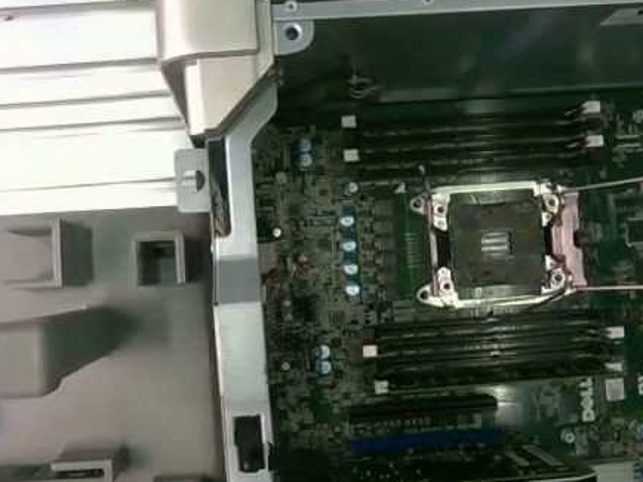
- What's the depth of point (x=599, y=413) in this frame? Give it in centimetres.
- 37.7 cm
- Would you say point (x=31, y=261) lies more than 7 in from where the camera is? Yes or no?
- yes
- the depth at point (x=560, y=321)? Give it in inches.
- 14.8 in
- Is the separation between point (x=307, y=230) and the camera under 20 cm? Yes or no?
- no
